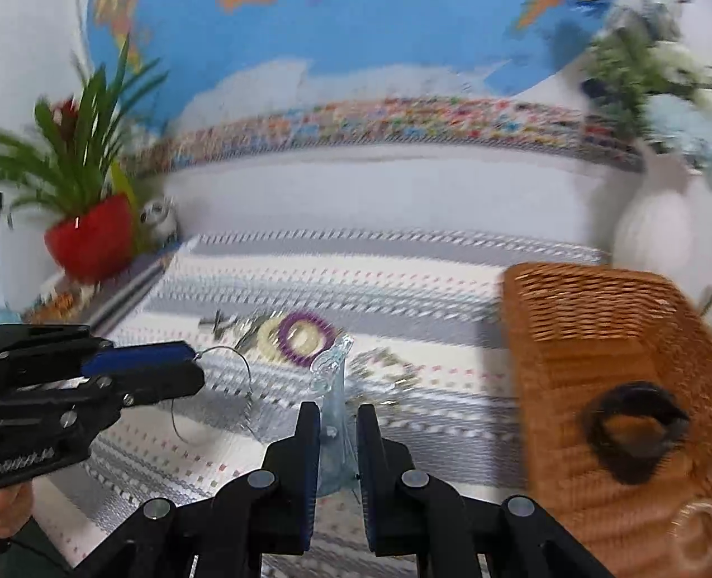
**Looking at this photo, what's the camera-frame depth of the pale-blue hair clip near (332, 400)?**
Approx. 12.9 centimetres.

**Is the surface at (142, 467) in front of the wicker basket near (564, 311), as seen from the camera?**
Yes.

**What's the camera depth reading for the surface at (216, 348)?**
Approx. 32.1 centimetres.

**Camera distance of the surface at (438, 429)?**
Approx. 22.0 centimetres.

